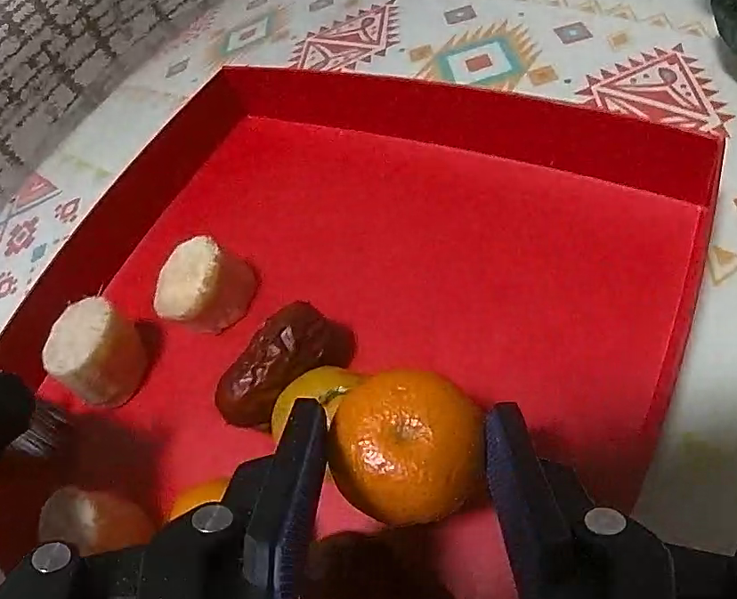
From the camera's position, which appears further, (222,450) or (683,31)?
(683,31)

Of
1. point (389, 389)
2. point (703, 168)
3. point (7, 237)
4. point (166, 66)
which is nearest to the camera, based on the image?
point (389, 389)

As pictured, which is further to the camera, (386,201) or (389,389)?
(386,201)

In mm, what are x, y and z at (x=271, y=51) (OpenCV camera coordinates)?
(-65, -160, 325)

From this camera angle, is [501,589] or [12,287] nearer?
[501,589]

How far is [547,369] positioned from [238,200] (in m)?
0.156

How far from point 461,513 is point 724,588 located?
0.288 feet

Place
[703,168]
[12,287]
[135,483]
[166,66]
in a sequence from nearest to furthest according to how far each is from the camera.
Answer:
[703,168]
[135,483]
[12,287]
[166,66]

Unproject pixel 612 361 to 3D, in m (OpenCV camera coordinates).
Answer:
(0.074, 0.020, 0.154)

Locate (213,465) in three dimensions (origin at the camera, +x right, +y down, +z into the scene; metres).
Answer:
(-0.053, 0.056, 0.174)

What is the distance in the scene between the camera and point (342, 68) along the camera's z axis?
287 mm

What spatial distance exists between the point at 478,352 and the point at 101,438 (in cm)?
14.7

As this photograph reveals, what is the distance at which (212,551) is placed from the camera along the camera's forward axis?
2.94 inches

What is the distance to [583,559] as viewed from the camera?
0.074 metres

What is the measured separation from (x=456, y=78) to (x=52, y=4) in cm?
49.1

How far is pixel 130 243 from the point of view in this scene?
0.795 ft

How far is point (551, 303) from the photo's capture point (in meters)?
0.170

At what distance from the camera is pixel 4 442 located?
124 millimetres

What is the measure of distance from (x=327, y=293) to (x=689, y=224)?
0.134m

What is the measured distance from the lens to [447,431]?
116 mm

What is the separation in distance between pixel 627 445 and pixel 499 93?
0.127 metres

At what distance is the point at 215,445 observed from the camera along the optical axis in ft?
0.583

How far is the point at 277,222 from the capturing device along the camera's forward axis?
22.7cm
